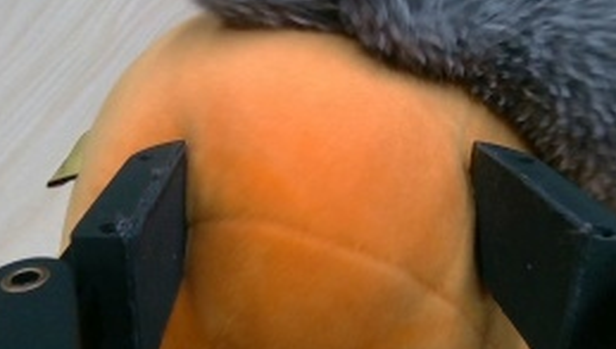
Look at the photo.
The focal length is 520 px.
Input: The spot at column 29, row 191 to the ball at column 315, row 240, how far, in centimeters?
Output: 17.7
Input: Answer this for the image: the spot at column 258, row 41 closer to the camera than the spot at column 581, row 257?
Output: no
Input: Camera-to-spot at column 267, row 10 range, in centimeters?
Output: 10.4
Input: Can you tell how much farther the camera is from the spot at column 29, row 191 than from the ball at column 315, row 240, in centimeters?
Output: 13.1
Input: How far away does the spot at column 82, row 70 sit from the point where this was shot, in centimeters?
Output: 25.9
